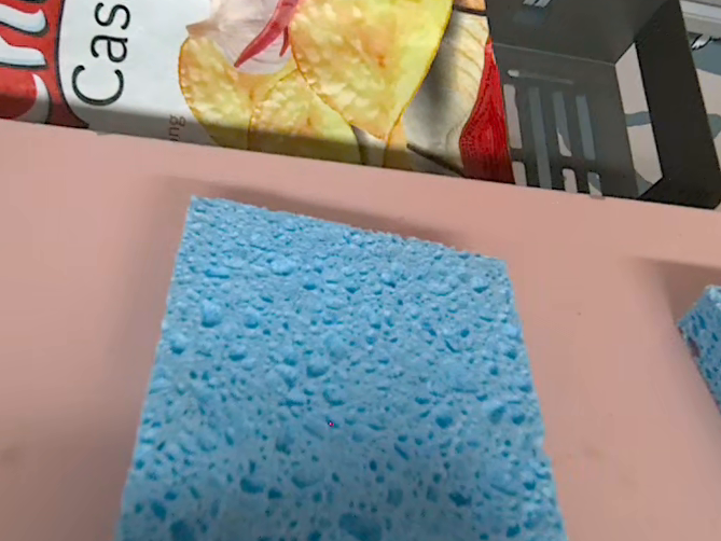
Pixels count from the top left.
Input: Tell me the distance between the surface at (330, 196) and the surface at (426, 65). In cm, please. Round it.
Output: About 12 cm, straight-line.
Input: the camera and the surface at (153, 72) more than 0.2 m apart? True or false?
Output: true
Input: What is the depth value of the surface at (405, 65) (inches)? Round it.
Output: 11 in from the camera.
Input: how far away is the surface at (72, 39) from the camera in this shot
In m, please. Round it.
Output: Roughly 0.26 m.
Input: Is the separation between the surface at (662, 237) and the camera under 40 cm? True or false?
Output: true
